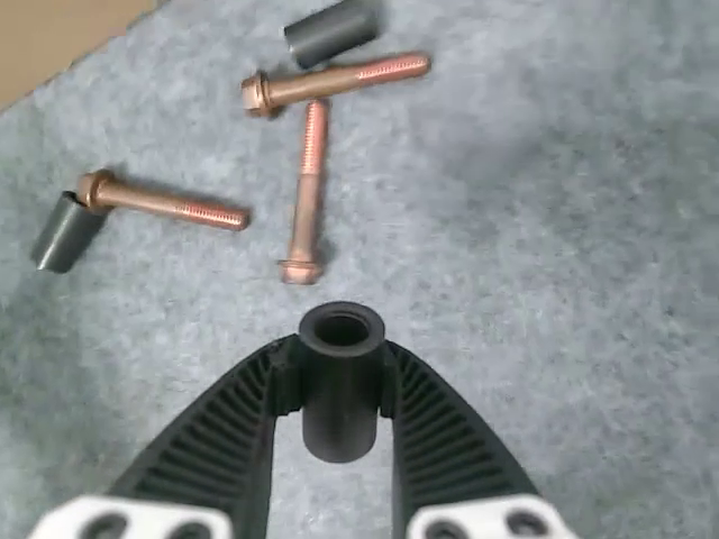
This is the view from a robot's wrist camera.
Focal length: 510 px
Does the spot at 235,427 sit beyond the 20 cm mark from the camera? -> No
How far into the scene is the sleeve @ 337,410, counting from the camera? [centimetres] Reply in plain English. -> Estimated at 11.7 cm.
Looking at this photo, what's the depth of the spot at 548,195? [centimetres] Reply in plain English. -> Close to 20.3 cm.
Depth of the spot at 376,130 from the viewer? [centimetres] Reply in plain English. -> The depth is 21.3 cm.
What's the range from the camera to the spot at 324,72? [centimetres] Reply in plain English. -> Depth: 20.6 cm.
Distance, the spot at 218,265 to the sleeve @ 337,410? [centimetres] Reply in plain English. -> 13.2 cm or so.
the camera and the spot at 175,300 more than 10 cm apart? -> Yes
